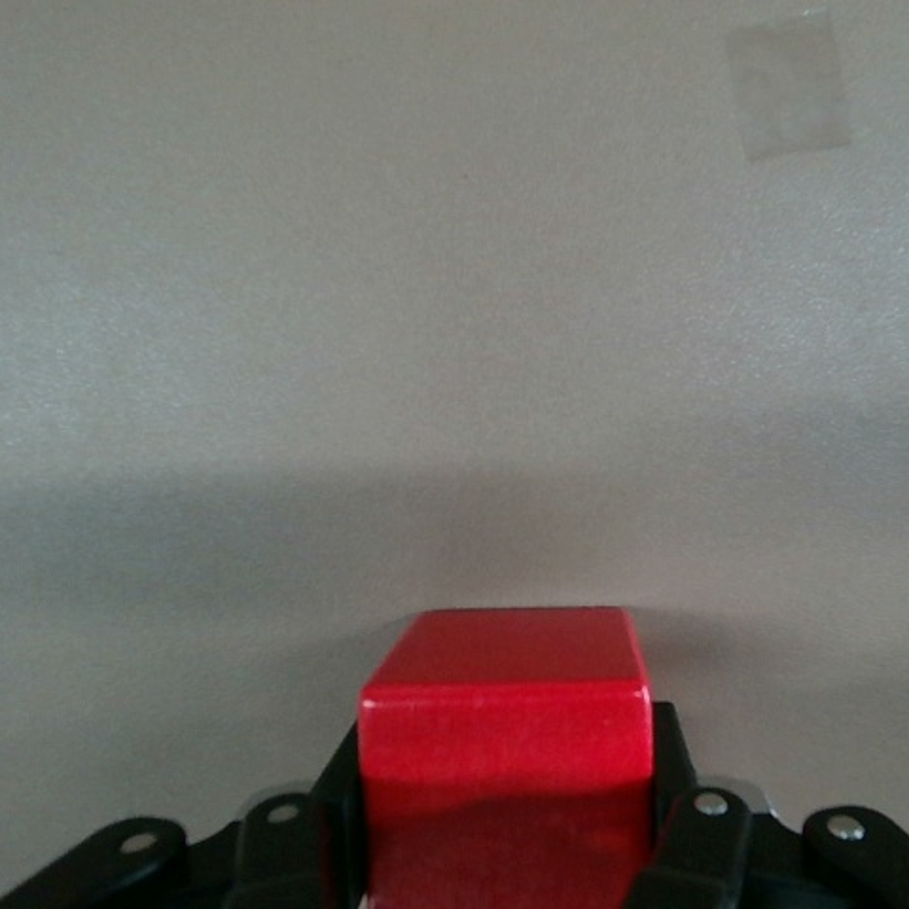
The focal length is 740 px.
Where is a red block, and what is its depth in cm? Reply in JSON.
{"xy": [508, 720], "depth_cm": 12.3}
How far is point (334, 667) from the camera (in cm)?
16.8
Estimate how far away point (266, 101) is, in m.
0.161
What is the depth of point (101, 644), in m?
0.168
